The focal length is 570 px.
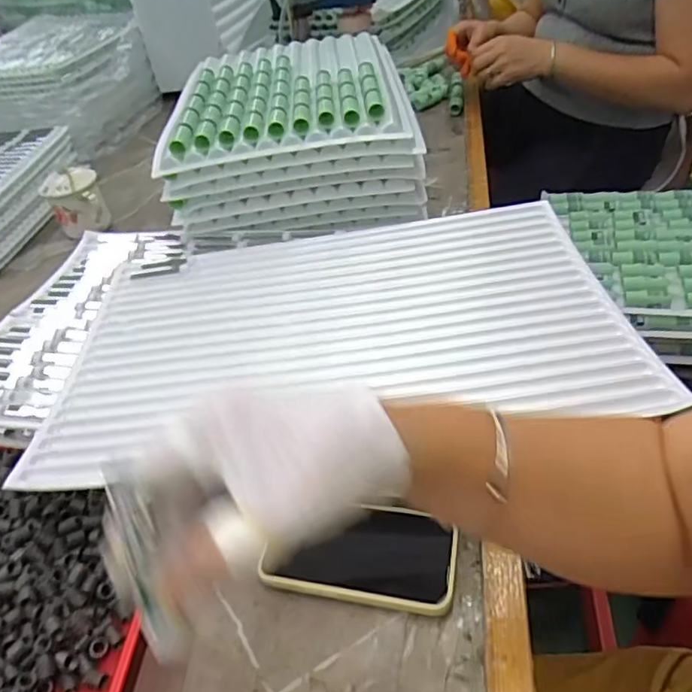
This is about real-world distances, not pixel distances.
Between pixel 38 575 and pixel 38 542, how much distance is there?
27mm

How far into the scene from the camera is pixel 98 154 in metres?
1.14

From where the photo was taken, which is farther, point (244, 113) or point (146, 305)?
point (244, 113)

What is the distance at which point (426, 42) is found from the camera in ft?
4.79

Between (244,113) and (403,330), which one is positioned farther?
(244,113)

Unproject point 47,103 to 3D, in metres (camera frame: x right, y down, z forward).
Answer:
(-0.570, -0.463, 1.068)

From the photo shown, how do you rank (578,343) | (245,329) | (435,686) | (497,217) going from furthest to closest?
(497,217) → (245,329) → (578,343) → (435,686)

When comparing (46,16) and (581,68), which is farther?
(46,16)

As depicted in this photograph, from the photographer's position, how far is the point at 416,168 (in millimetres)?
669

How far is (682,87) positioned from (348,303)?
78.1cm

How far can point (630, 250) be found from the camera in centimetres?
85.1

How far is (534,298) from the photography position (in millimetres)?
532

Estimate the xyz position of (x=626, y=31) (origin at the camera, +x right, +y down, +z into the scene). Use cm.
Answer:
(46.5, -52.2, 92.6)

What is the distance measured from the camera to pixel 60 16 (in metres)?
1.33

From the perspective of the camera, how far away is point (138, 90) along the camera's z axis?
4.127 ft

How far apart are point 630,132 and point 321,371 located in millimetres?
883

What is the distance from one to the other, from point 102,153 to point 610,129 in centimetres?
99.4

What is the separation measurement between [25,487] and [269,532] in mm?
295

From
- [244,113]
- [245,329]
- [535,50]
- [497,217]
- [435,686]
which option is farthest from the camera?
[535,50]

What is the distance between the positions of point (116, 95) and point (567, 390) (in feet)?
3.60

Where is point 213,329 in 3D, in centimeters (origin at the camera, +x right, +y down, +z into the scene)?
(-12.9, -1.6, 55.7)

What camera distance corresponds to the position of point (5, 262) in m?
0.86

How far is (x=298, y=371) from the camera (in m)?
0.50
